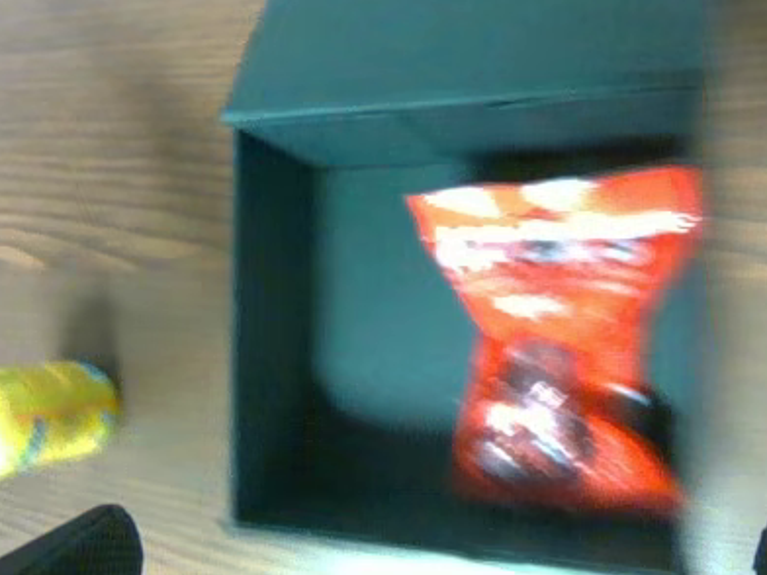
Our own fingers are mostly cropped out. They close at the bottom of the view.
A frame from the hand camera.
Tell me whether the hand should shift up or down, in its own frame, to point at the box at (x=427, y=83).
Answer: Up
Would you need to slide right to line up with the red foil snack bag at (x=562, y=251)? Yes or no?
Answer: Yes
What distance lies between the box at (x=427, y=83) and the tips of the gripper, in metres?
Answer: 0.208 m
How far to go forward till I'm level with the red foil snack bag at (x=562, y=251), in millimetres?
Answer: 182 mm
